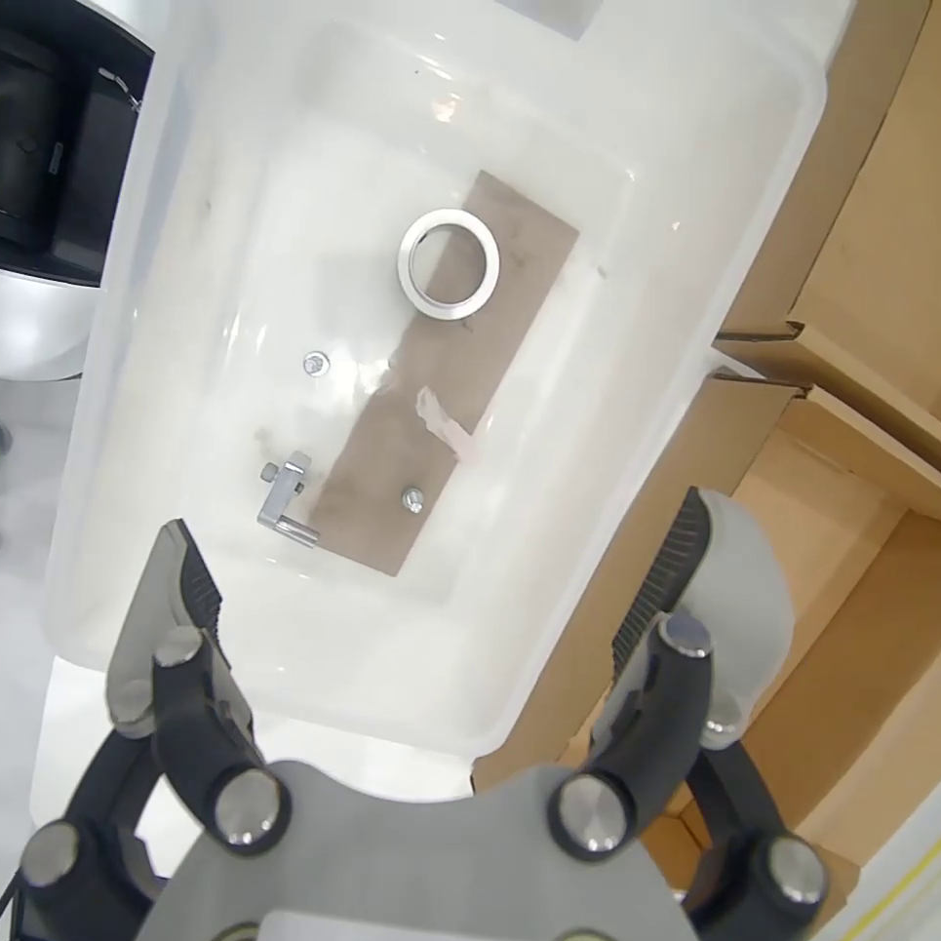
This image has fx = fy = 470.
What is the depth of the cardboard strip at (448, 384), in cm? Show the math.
True span ~ 5.9 cm
Endpoints: (393, 353), (487, 406)
Span in the image = sqrt((487 - 393)**2 + (406 - 353)**2) = 108 px
Distance = focal length * true span / span in the image = 470 * 5.9 / 108 = 25.7 cm
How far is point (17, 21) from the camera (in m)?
0.434
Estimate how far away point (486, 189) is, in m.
0.226
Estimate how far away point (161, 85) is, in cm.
12.1
